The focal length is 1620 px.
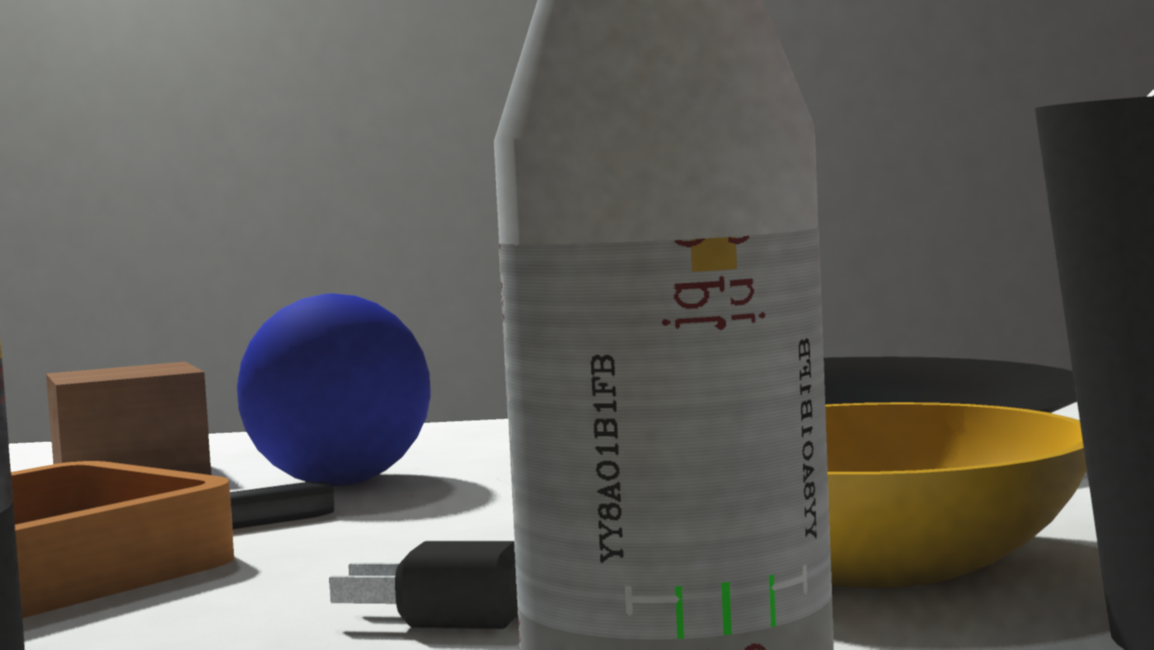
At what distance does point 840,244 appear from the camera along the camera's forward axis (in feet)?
11.572

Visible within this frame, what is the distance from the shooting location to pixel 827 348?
3539 mm

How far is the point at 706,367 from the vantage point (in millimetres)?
227

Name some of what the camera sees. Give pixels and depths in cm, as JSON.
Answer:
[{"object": "charger", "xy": [439, 585], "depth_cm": 36.9}, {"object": "plug", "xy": [281, 503], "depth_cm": 50.3}]

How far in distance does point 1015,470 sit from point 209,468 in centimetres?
32.9

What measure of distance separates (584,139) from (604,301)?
0.023 m

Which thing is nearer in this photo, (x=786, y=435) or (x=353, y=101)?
(x=786, y=435)

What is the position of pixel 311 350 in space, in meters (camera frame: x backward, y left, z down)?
(-0.534, 0.087, 0.008)

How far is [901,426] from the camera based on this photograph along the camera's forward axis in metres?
0.462

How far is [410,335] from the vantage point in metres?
0.558

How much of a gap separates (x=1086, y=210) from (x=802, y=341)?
108mm

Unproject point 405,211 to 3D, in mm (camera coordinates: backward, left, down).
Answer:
(-3327, 353, -233)

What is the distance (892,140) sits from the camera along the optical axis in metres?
3.533

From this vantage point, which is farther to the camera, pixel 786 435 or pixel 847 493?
pixel 847 493

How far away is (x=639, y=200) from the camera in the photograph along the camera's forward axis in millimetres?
225

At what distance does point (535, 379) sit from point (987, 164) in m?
3.489

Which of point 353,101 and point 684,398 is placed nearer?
point 684,398

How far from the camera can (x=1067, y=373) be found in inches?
23.93
